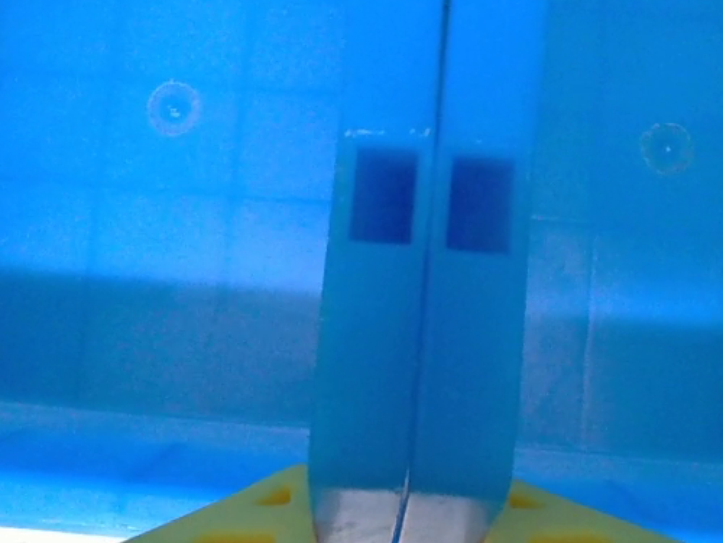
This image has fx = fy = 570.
### So is the surface at (207, 207) further from the camera than 10 in, would you say? True or false?
false

### From where this photo was taken, how far away is the surface at (226, 243), in inches?
6.6

### What distance is the surface at (365, 278) from the camera at, in inches?
2.8

### What is the true 3D distance from the surface at (161, 180) to the surface at (654, 246), in inches?
5.8

